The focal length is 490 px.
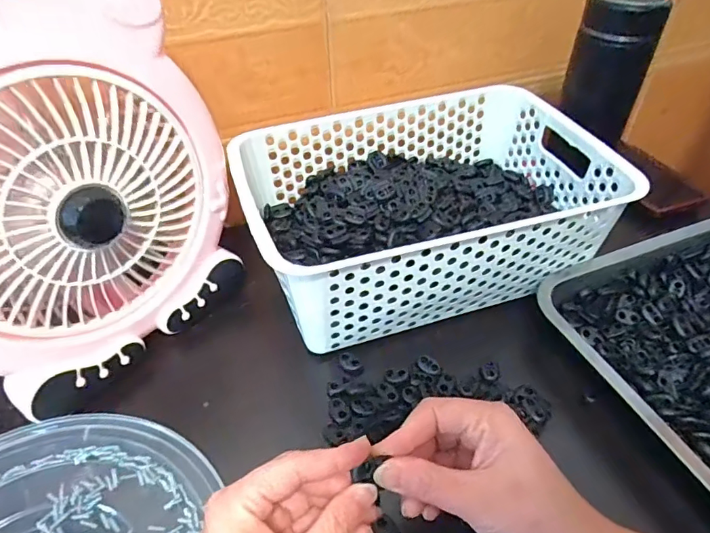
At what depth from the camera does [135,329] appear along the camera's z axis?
15.71 inches

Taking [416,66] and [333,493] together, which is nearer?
[333,493]

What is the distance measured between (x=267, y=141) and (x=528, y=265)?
0.27 meters

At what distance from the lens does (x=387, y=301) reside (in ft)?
1.24

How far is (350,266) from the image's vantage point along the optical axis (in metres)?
0.34

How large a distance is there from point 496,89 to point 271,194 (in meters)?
0.27

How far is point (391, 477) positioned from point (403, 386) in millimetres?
127

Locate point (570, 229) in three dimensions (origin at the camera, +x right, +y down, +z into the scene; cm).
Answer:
(17.2, -2.9, 38.9)

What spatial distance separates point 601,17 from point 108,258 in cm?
49.0

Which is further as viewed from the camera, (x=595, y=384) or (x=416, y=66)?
(x=416, y=66)

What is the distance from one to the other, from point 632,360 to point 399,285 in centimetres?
19.8

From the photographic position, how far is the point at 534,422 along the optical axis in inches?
13.94

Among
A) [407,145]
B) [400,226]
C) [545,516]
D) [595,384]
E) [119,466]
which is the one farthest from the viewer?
[407,145]

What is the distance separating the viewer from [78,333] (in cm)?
36.4

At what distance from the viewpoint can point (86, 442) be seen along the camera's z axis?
1.141 feet

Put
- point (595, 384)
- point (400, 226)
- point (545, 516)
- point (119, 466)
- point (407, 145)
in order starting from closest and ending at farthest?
point (545, 516) → point (119, 466) → point (595, 384) → point (400, 226) → point (407, 145)

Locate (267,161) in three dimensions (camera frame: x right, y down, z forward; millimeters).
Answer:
(-89, -106, 492)

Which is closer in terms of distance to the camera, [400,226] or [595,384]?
[595,384]

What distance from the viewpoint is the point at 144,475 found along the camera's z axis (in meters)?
0.33

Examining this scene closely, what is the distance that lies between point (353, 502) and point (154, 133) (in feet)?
0.95

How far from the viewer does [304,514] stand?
10.44 inches

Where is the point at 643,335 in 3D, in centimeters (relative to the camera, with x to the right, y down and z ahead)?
(24.1, 5.7, 40.7)

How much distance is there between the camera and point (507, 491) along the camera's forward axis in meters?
0.24
